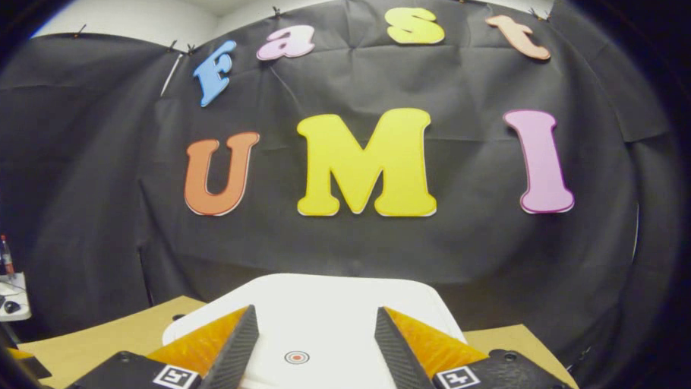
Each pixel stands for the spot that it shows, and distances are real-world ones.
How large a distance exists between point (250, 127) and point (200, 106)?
1.076 feet

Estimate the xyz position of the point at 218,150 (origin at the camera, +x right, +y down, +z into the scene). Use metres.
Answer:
(-0.417, -0.177, 0.722)

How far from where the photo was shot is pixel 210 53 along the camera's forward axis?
0.846 meters

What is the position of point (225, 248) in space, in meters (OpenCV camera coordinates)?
(-0.364, 0.180, 0.661)

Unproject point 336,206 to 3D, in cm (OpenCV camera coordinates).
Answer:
(-2.4, 3.3, 61.3)

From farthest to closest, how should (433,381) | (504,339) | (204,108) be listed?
(204,108) > (504,339) > (433,381)

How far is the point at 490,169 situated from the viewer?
0.505 meters

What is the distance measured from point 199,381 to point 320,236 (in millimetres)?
563

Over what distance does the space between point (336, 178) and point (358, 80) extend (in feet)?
1.113

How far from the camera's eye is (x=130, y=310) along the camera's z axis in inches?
23.74

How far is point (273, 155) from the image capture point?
668mm

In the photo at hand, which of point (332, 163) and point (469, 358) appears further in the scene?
point (332, 163)

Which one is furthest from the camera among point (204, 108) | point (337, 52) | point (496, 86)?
point (204, 108)

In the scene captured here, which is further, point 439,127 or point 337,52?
point 337,52

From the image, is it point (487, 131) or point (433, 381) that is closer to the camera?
point (433, 381)

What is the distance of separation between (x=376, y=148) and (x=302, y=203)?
0.819 feet

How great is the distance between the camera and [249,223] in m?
0.656

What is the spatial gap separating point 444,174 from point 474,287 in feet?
1.030

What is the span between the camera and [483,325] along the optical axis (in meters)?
0.474

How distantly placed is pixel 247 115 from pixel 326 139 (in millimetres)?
306

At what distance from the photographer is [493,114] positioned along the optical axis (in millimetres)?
517

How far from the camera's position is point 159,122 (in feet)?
2.698

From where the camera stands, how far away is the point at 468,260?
0.494 meters
